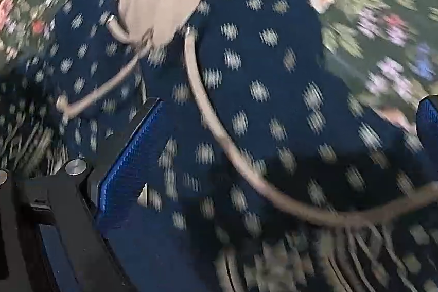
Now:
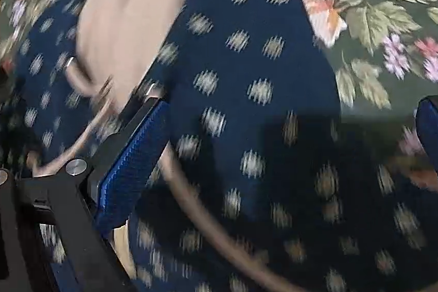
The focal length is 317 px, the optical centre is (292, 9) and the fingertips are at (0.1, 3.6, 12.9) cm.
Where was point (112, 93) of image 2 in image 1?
[154, 37]
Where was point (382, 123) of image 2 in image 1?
[356, 69]
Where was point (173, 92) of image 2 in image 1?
[204, 36]
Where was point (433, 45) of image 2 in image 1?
[397, 20]
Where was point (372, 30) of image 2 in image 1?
[351, 5]
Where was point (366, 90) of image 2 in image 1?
[344, 44]
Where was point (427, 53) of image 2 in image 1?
[392, 25]
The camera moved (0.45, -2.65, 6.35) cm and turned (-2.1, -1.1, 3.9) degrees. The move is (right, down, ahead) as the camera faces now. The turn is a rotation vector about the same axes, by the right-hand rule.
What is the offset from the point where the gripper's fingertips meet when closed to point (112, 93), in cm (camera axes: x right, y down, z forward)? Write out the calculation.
In image 1: (154, 37)
Lens distortion: too large to triangulate
Depth ≈ 14.7 cm
Right of the camera ≈ -9.7 cm
Down from the camera ≈ 4.5 cm
From the fingertips = (right, down, depth) - fingertips = (-9.7, 4.5, 14.7) - (0.1, 3.6, 12.9) = (-9.8, 0.9, 1.8) cm
Between the fingers? no
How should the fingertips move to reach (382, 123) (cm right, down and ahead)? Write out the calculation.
In image 1: (356, 69)
Lens distortion: too large to triangulate
Depth ≈ 14.1 cm
Right of the camera ≈ 4.3 cm
Down from the camera ≈ 5.5 cm
From the fingertips = (right, down, depth) - fingertips = (4.3, 5.5, 14.1) - (0.1, 3.6, 12.9) = (4.2, 1.9, 1.2) cm
Between the fingers? no
